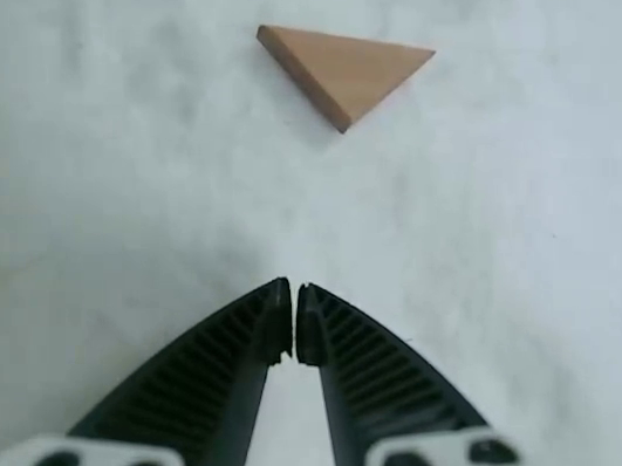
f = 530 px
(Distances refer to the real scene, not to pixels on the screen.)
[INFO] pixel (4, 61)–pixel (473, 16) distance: 5.4 inches
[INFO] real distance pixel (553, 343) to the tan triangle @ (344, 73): 4.1 inches
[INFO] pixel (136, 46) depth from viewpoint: 5.7 inches
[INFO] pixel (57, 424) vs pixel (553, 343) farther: Pixel (553, 343)
